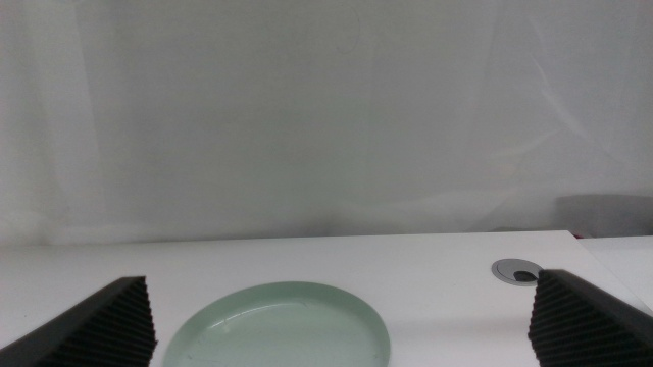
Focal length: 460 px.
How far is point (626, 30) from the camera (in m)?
0.564
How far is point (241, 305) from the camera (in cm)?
45.8
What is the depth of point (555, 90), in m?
0.584
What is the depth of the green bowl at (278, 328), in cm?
41.6
